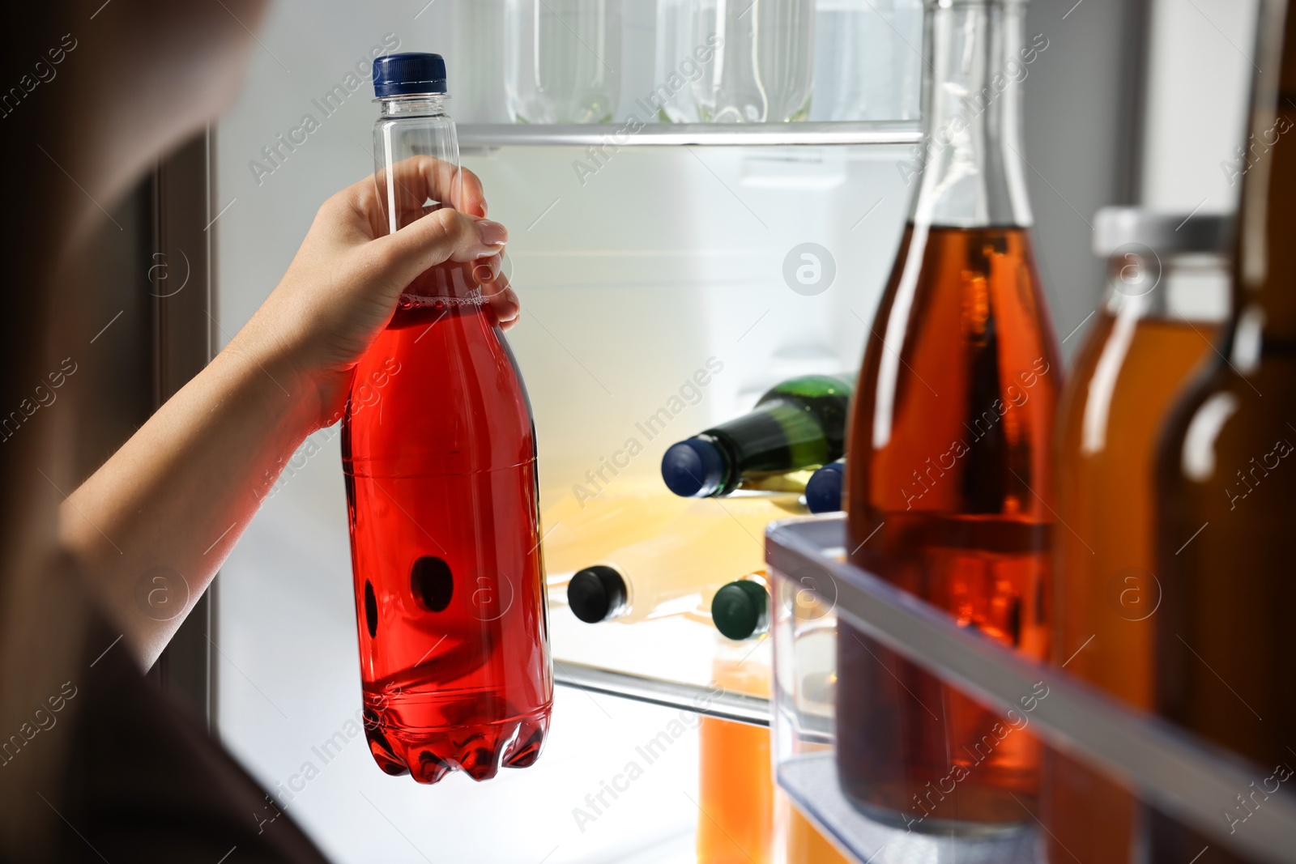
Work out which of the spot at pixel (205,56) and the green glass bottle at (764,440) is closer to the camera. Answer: Looks like the green glass bottle at (764,440).
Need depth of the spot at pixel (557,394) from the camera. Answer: Approximately 1016mm.
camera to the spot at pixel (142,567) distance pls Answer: Its depth is about 895mm.
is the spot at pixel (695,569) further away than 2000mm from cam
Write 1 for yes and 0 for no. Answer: 0
